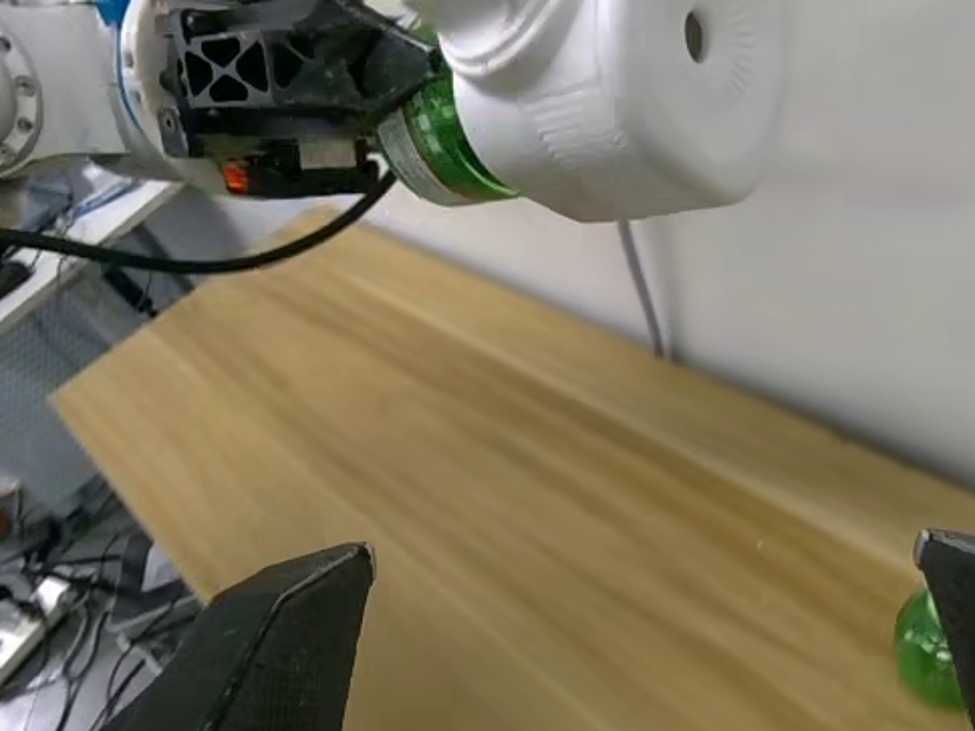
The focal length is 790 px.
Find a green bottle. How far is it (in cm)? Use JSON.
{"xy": [925, 655], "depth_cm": 29.8}
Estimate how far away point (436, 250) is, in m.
0.646
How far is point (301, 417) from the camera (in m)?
0.544
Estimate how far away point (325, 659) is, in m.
0.084
